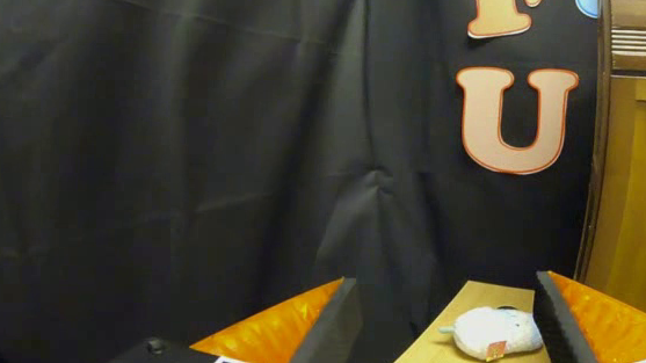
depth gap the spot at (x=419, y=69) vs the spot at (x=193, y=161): 16.0 inches.
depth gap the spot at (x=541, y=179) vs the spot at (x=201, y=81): 8.2 inches.
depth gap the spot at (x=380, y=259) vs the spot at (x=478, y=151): 7.9 inches.
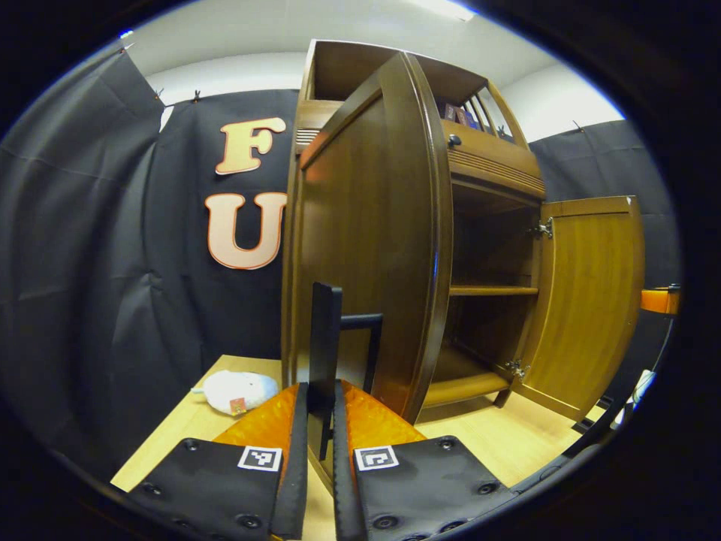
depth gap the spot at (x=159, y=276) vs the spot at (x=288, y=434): 25.0 inches.
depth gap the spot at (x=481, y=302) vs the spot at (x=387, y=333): 22.2 inches.
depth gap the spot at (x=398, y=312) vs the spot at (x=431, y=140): 1.2 inches.
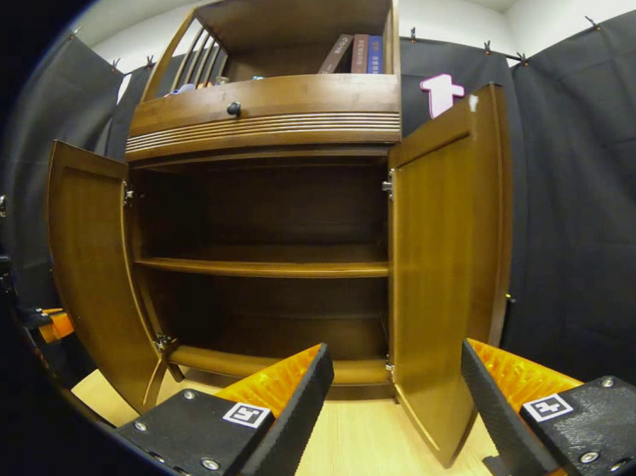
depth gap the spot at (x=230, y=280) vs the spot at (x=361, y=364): 12.8 inches.
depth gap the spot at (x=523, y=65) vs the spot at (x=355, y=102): 15.5 inches.
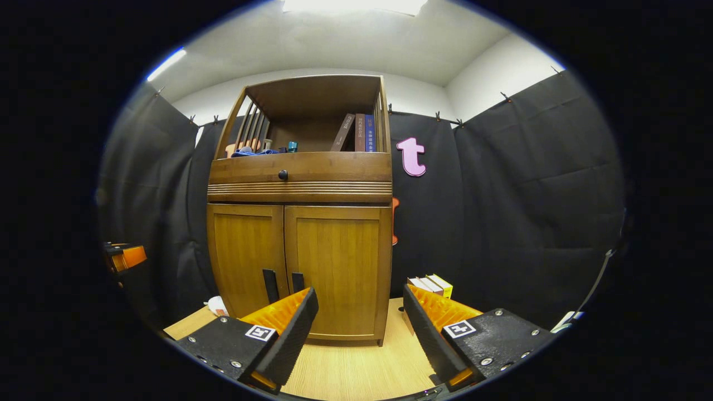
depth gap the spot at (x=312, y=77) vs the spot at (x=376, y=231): 3.2 inches.
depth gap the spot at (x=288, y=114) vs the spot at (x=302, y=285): 14.9 inches.
